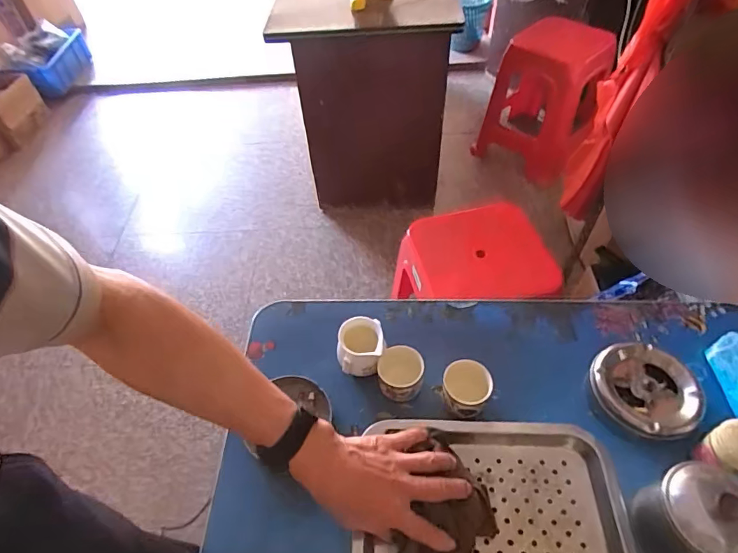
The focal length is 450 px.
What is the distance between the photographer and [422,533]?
0.457 m

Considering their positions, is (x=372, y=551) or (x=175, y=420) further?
(x=175, y=420)

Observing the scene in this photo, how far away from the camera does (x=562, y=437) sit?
1.752 feet

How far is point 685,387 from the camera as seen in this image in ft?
1.857

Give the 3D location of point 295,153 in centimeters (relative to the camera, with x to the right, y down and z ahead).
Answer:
(-35.3, -58.3, 212.3)

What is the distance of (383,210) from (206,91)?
1.375m

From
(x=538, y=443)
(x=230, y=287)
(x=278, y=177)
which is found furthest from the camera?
(x=278, y=177)

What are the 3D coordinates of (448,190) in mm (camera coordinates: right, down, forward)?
(416, -457, 2394)

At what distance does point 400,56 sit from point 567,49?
2.274ft

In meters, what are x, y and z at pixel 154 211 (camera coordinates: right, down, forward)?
(-1.179, -0.359, 2.427)

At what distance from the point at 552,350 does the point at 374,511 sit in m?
0.373

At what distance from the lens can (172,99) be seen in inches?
96.50

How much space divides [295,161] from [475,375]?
5.686 ft

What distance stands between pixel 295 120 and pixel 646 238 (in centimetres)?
167.0

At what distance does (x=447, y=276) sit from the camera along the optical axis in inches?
47.14

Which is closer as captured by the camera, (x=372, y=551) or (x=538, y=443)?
(x=372, y=551)

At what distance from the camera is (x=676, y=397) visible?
22.84 inches

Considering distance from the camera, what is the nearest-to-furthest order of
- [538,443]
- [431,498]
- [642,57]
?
[431,498] → [538,443] → [642,57]

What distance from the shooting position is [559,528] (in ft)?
1.615

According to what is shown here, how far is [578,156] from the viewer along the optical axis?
49.26 inches

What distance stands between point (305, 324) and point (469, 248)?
0.581m

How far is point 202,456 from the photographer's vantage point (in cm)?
127.6

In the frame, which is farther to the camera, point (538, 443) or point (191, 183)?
point (191, 183)
